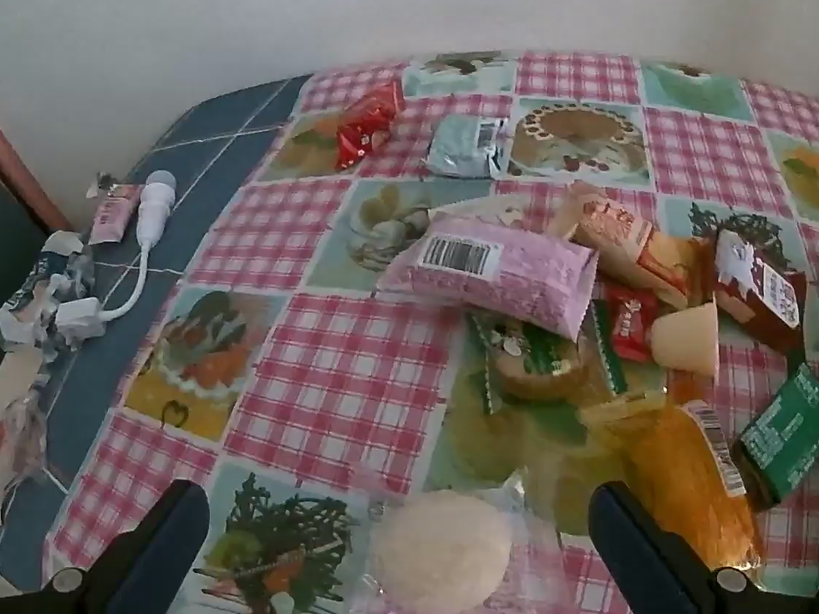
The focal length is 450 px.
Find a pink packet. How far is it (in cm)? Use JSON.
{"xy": [496, 273], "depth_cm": 20.6}
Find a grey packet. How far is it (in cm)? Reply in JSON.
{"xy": [463, 144], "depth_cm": 30.9}
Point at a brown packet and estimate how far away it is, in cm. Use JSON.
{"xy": [760, 287], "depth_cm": 18.0}
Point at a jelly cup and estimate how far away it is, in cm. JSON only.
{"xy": [687, 335], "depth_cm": 18.5}
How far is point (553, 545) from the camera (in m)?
0.184
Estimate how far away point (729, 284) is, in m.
0.185
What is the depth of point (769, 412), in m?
0.157
